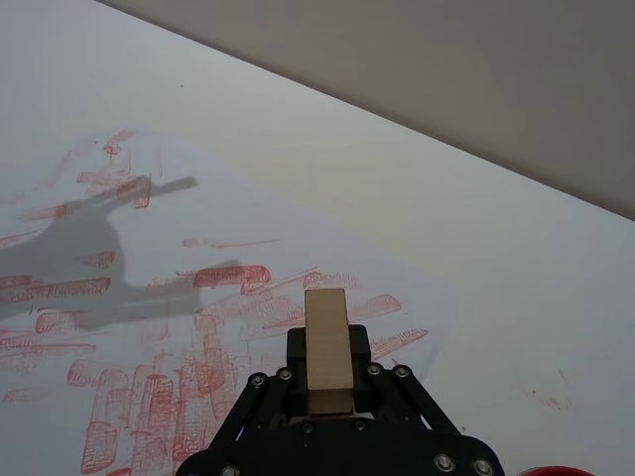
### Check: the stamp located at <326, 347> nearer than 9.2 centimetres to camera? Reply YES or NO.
NO.

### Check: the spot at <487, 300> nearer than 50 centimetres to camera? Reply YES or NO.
YES.

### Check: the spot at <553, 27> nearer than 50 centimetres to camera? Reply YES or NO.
YES.

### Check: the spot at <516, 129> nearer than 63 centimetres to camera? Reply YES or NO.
YES.

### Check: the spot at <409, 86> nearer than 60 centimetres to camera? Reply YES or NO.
YES.

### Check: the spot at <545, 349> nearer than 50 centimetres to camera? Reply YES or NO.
YES.

